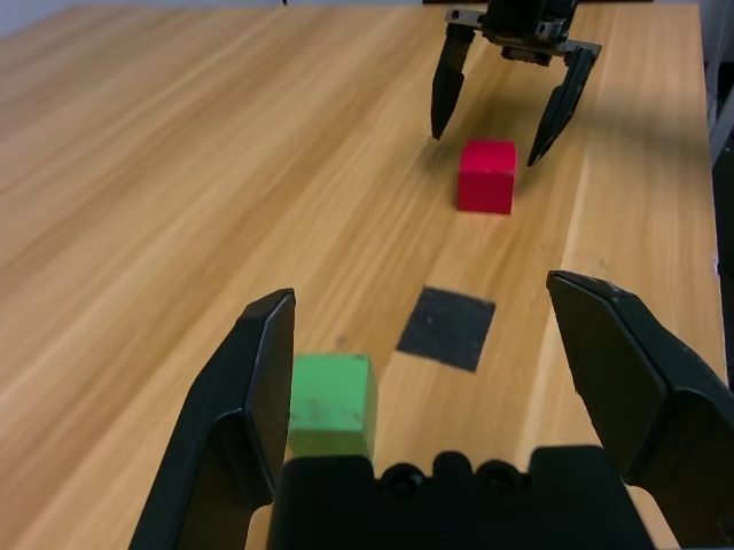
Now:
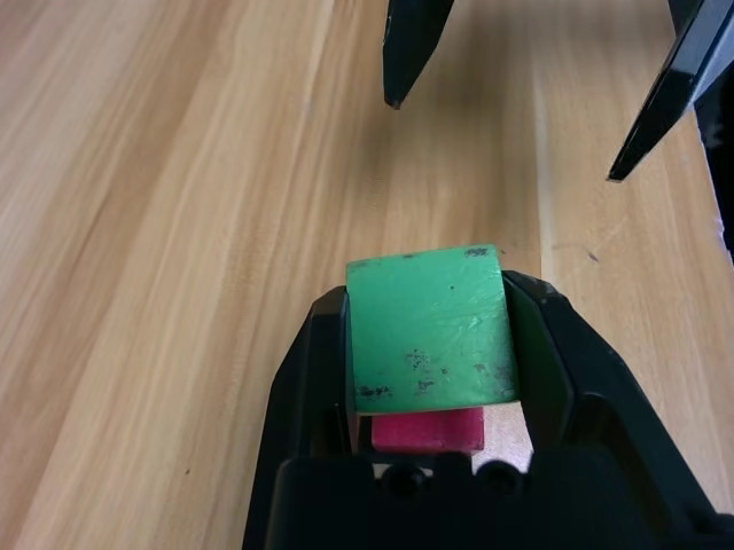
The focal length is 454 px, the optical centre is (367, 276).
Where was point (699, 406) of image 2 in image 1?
hidden
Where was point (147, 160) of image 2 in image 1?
[306, 169]
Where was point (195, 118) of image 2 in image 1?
[342, 152]
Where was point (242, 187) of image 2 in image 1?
[362, 191]
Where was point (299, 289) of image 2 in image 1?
[385, 250]
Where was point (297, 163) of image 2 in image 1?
[402, 183]
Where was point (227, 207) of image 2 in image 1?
[350, 200]
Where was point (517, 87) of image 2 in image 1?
[570, 160]
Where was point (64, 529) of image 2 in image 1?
[201, 348]
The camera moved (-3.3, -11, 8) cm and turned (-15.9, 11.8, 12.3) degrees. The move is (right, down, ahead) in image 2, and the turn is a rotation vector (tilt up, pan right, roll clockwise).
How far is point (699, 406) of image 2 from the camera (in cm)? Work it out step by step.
Match in image 1: hidden, so can't triangulate
Depth ~ 19.4 cm
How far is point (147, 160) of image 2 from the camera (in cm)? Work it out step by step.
Match in image 1: (306, 169)
Lens distortion: small
Corrected for the turn = (306, 169) rotated by (15.9, -11.8, -12.3) degrees = (153, 42)
Shift in y = 42 - 160 = -118 px
Pixels from centre = 42 - 276 = -234 px
Depth = (focal length * move down - pixels from centre * move ahead) / shift = (454 * (-11) - (-234) * 8) / (-118) = (-4994 - (-1872)) / (-118) = -3122 / (-118) = 26.5 cm
